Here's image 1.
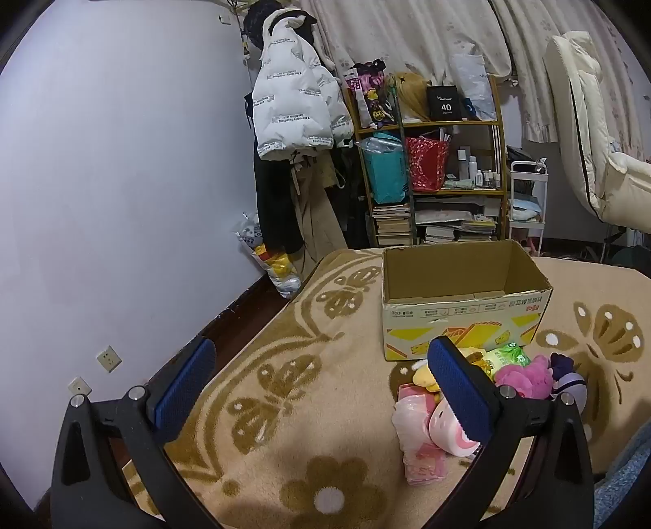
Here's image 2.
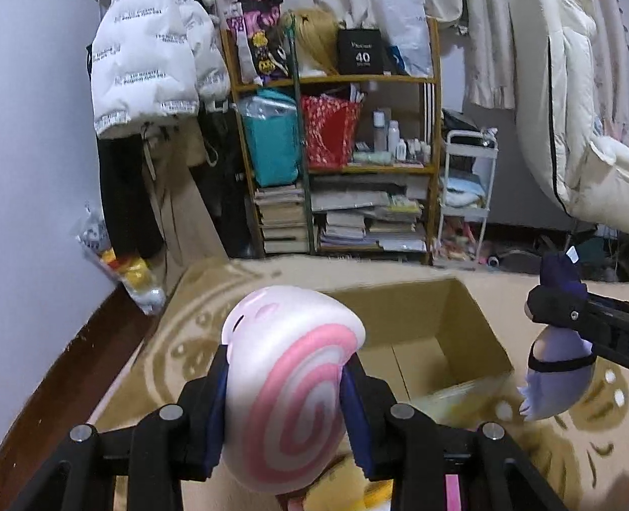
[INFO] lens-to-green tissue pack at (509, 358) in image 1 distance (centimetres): 25.2
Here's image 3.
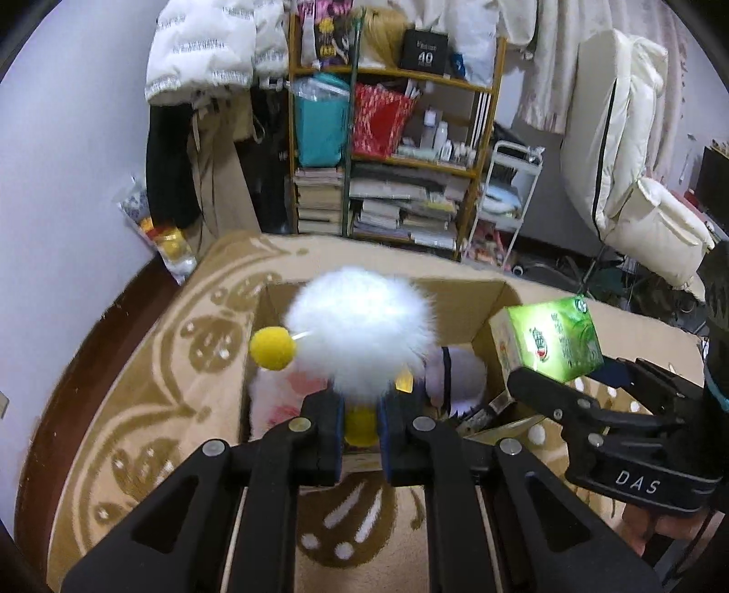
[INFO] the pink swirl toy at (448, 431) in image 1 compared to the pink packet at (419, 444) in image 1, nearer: pink swirl toy
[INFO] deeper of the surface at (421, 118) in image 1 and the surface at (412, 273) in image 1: surface at (421, 118) in image 1
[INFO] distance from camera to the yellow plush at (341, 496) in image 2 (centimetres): 19.5
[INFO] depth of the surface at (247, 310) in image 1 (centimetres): 133.5
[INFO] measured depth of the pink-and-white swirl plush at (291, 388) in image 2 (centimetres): 9.1
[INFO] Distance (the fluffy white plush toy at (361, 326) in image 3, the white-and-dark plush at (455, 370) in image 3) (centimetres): 19.4
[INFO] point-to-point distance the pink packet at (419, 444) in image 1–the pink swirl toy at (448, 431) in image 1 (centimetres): 4.7
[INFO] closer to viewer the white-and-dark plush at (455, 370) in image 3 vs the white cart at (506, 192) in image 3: white-and-dark plush
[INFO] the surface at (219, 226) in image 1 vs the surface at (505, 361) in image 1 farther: surface at (219, 226) in image 1
